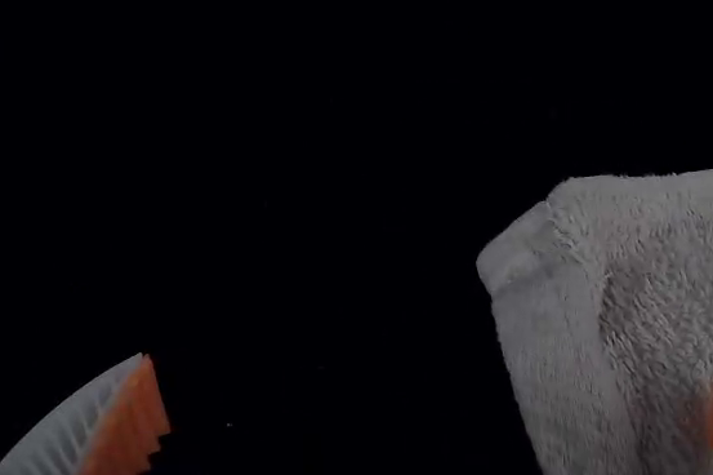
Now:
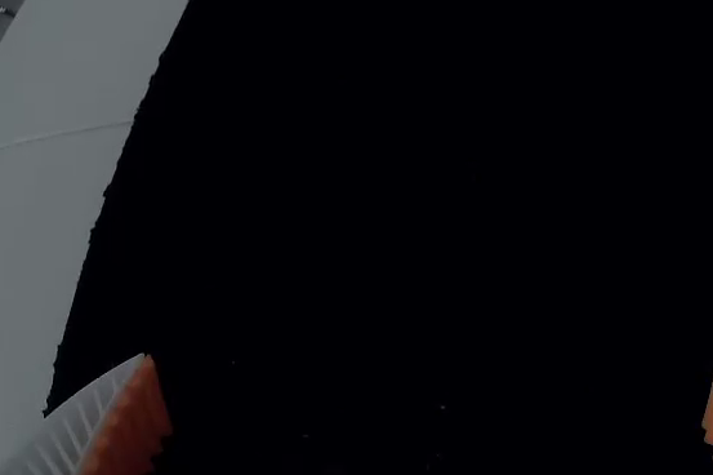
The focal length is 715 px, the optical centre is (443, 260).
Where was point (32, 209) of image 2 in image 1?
out of view
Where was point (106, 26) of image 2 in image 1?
out of view
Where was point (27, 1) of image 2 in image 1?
out of view
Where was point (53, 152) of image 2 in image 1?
out of view
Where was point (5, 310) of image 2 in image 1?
out of view
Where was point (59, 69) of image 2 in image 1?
out of view
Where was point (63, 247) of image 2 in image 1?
out of view
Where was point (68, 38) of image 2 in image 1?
out of view
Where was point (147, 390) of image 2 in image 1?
on the gripper
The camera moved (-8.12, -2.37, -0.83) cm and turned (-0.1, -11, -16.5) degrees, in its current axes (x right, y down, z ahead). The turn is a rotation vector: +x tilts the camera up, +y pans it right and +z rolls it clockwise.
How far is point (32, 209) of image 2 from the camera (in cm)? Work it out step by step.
In image 1: out of view, so can't triangulate
Depth ≈ 29.7 cm
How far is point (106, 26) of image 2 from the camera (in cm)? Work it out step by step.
In image 1: out of view, so can't triangulate
Depth ≈ 35.3 cm
